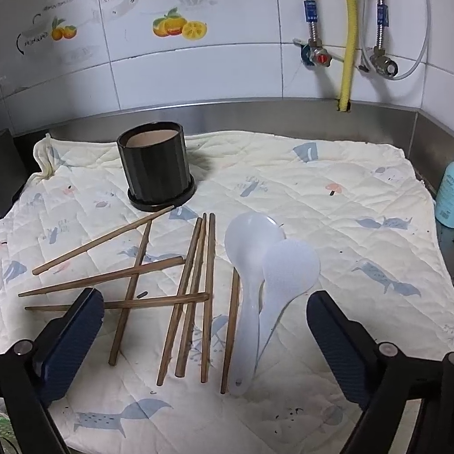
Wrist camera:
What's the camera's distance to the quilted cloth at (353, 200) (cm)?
38.2

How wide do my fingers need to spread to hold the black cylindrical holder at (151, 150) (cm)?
9.6

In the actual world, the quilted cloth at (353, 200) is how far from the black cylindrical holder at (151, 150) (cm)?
31.5

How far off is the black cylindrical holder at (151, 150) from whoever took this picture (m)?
0.363

